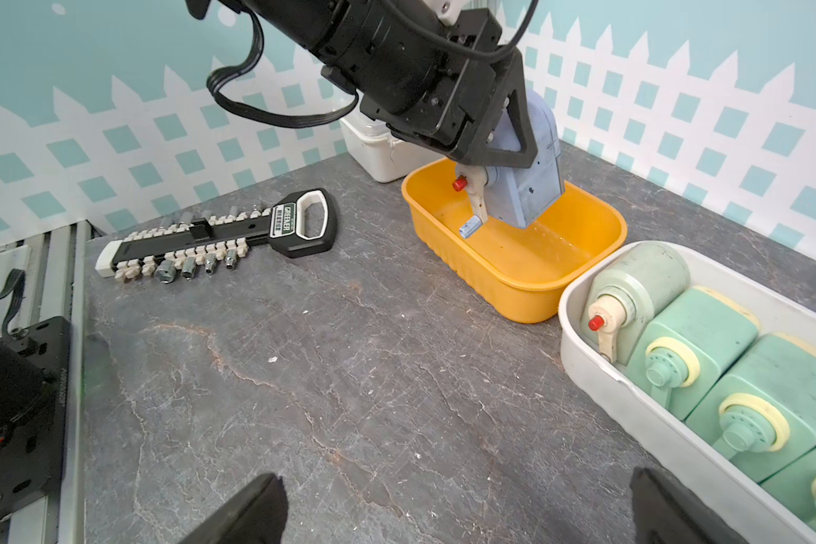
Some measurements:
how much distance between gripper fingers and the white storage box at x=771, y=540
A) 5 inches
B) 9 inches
B) 9 inches
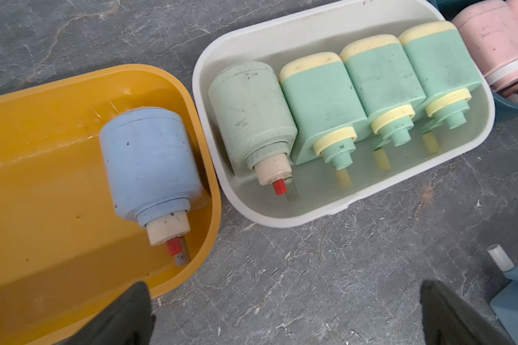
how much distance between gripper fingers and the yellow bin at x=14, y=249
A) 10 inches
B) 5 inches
A) 10 inches
